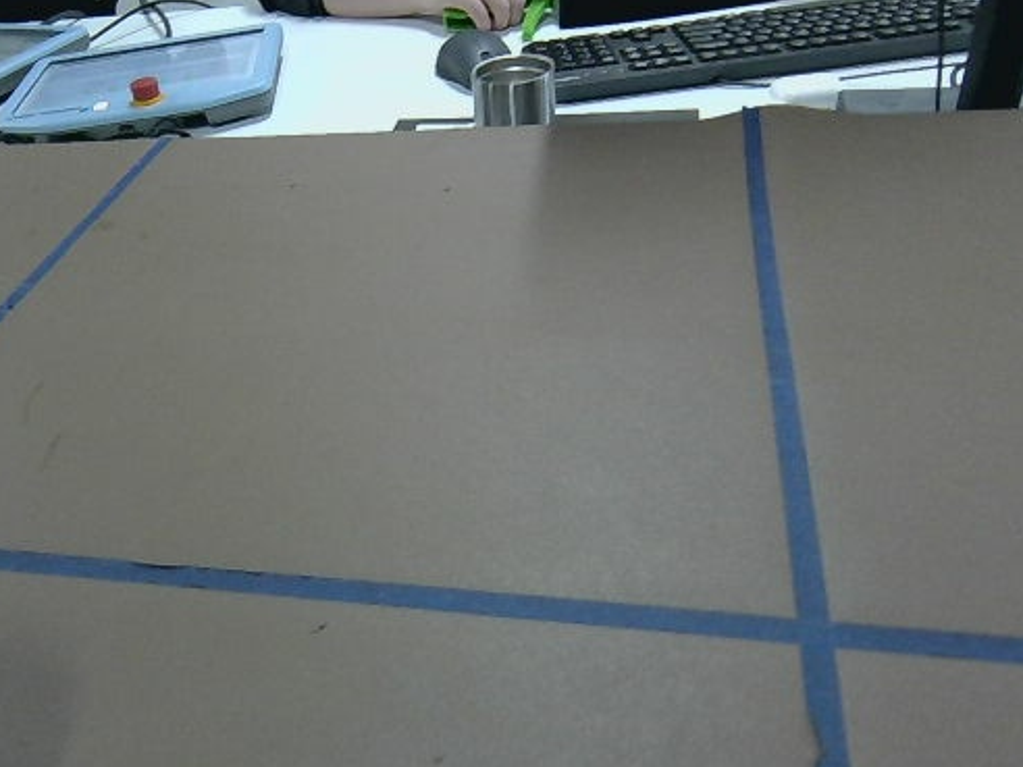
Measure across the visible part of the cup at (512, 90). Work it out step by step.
True span ≈ 5.6 cm
Opposite edges: (473, 90), (554, 90)
Span in the image = 554 − 473 = 81 px
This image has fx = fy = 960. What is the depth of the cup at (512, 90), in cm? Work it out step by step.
Depth = focal length × true span ÷ span in the image = 960 × 5.6 ÷ 81 = 66.4 cm
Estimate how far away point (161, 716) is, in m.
0.311
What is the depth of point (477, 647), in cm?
31.6
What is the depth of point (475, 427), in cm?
40.4
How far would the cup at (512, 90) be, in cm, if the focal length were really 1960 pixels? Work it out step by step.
Depth = focal length × true span ÷ span in the image = 1960 × 5.6 ÷ 81 = 135.5 cm
